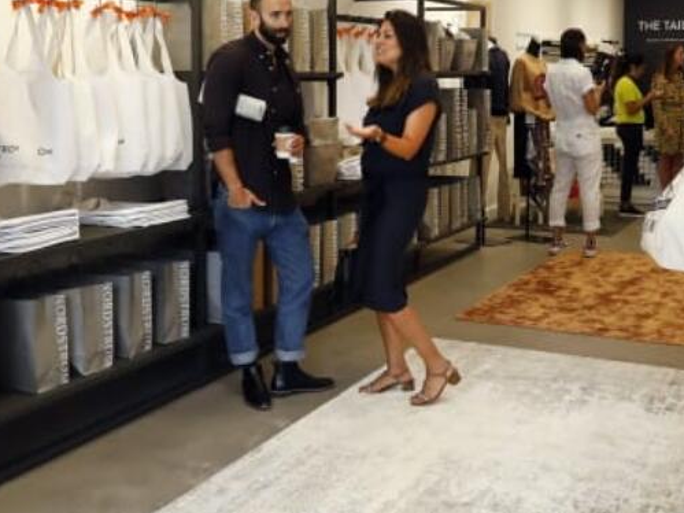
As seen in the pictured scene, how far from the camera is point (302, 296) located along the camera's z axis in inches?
163

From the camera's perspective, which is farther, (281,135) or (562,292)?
(562,292)

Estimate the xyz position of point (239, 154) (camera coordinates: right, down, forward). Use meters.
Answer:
(-0.38, -0.40, 3.89)

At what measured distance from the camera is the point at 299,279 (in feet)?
13.5

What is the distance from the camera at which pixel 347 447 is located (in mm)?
3545

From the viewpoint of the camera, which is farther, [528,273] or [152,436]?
[528,273]

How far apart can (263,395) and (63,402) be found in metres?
0.73

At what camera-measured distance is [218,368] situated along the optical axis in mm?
4545

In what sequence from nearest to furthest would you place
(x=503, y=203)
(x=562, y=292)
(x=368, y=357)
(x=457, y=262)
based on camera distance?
(x=368, y=357), (x=562, y=292), (x=457, y=262), (x=503, y=203)

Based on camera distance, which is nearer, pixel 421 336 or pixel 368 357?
pixel 421 336

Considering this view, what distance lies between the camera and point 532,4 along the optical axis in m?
9.88

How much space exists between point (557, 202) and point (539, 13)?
377cm

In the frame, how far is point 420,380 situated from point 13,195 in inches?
71.4

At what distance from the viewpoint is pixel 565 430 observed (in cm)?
358

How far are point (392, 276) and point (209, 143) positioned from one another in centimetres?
86

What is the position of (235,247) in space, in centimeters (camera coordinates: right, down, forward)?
(-41, -4, 402)

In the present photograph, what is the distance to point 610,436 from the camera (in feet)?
11.5

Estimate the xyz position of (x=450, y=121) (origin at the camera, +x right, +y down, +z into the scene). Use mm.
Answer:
(732, -911, 6510)

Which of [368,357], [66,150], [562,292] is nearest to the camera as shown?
[66,150]

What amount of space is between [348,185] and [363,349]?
99 cm

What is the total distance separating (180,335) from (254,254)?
45 cm

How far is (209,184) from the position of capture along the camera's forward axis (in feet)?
14.0

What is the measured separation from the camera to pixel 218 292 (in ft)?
14.3
